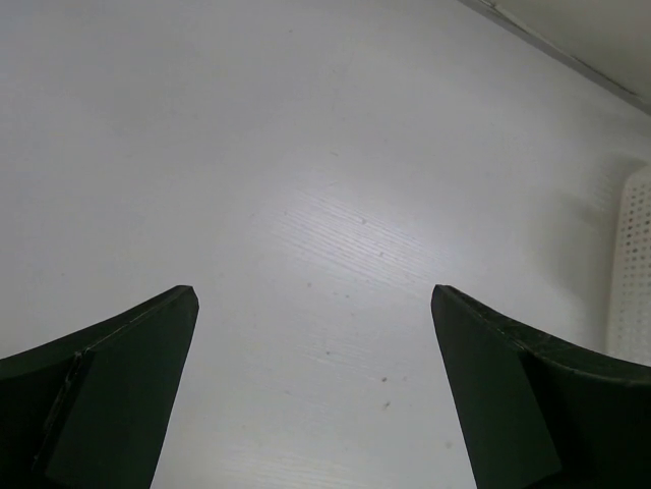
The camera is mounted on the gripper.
- What depth would a depth sensor at the camera report for the point at (197, 215)? Use cm.
= 38.7
- Depth to the point at (250, 292), please. Use cm.
= 39.3
- Camera-to-point at (140, 468) range? Use cm.
= 10.6
- How far back from the lens is the point at (38, 285)? Use cm.
= 34.2
- What's the depth to the point at (394, 115)? Use cm.
= 46.4
- What distance separates the point at (539, 284) from the camera? Use cm.
= 49.7
- Tell me the distance from the viewpoint to the point at (564, 239). Use cm.
= 51.7
